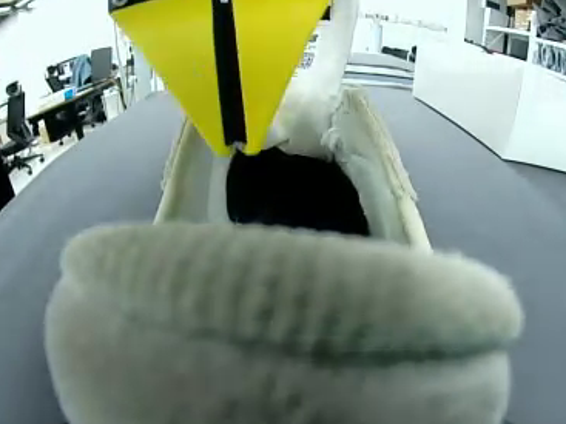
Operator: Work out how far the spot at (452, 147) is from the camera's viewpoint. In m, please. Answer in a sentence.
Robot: Measured from the camera, the spot at (452, 147) is 0.396 meters away.
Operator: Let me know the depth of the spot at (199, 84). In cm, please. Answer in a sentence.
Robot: The camera is separated from the spot at (199, 84) by 6.4 centimeters.
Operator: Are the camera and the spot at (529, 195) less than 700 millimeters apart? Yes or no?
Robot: yes
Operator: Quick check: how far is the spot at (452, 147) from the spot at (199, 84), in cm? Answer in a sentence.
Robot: The segment joining the spot at (452, 147) and the spot at (199, 84) has a length of 41.8 centimeters.
